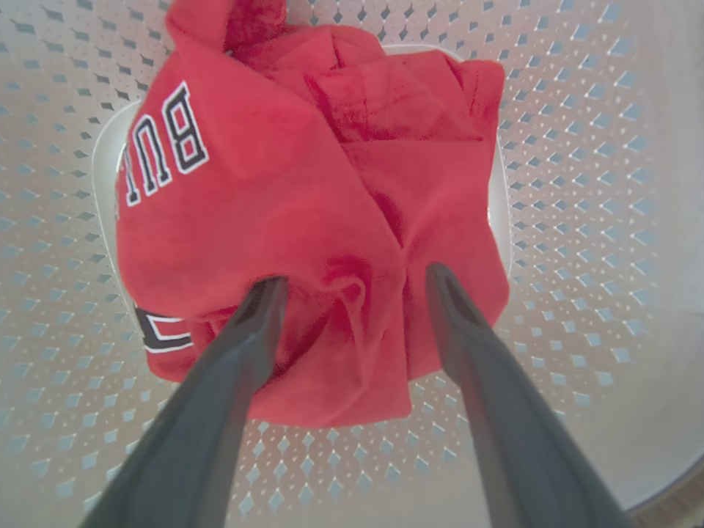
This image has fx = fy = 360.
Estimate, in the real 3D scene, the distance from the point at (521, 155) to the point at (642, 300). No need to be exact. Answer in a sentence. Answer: The segment joining the point at (521, 155) and the point at (642, 300) has a length of 4 inches.
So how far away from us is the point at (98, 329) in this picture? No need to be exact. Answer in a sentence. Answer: Looking through the camera, the point at (98, 329) is about 7 inches away.
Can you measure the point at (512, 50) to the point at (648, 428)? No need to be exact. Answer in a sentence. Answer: The straight-line distance between the point at (512, 50) and the point at (648, 428) is 8 inches.
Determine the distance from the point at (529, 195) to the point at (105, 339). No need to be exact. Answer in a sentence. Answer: In the real scene, the point at (529, 195) and the point at (105, 339) are separated by 10 inches, point to point.
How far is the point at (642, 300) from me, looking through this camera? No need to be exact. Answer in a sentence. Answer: The point at (642, 300) is at a depth of 6 inches.
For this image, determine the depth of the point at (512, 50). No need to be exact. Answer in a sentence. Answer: The depth of the point at (512, 50) is 8 inches.
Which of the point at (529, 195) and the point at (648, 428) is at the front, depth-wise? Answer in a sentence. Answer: In this photo, of the point at (529, 195) and the point at (648, 428), the one closer to the camera is the point at (648, 428).
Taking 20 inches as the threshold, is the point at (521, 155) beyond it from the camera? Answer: no
